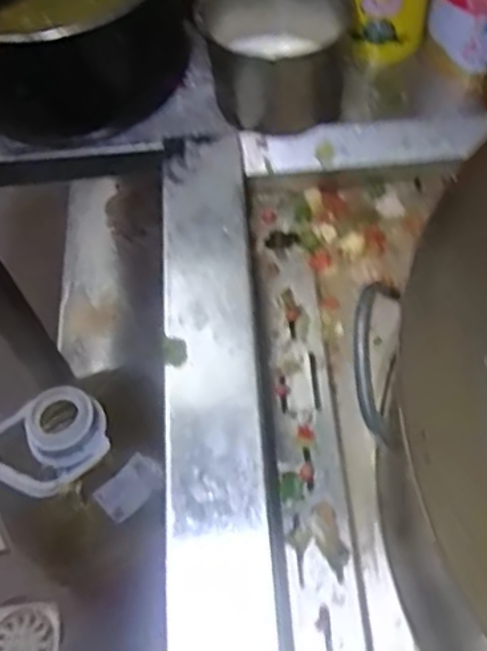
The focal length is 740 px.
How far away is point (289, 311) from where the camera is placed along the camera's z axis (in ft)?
2.108

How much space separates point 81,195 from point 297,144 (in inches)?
30.47

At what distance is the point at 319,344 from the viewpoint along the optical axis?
0.622 meters

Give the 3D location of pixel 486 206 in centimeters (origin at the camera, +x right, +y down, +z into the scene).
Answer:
(16.4, -8.0, 48.3)

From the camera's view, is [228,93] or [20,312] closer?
[228,93]

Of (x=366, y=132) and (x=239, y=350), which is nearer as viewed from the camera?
(x=239, y=350)

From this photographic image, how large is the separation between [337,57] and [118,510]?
22.67 inches

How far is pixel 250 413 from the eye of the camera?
0.542 meters

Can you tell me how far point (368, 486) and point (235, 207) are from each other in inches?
9.82

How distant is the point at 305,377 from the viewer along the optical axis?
62.2 centimetres

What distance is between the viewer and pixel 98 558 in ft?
3.837

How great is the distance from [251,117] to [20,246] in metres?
1.039

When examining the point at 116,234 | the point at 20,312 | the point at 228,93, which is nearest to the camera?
the point at 228,93

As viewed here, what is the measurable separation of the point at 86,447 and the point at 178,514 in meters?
0.380

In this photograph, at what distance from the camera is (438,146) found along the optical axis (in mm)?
670

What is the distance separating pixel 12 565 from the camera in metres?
1.298

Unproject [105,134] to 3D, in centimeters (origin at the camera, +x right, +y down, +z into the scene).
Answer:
(-12.8, -17.9, 69.2)

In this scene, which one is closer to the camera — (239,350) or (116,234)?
(239,350)

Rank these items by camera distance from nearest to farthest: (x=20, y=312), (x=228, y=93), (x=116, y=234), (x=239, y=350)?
1. (x=239, y=350)
2. (x=228, y=93)
3. (x=20, y=312)
4. (x=116, y=234)

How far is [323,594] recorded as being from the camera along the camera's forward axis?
0.542 metres

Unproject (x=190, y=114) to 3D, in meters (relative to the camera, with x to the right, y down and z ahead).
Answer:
(-0.053, -0.209, 0.724)

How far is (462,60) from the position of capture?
0.651 m

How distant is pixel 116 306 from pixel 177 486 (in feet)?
2.666
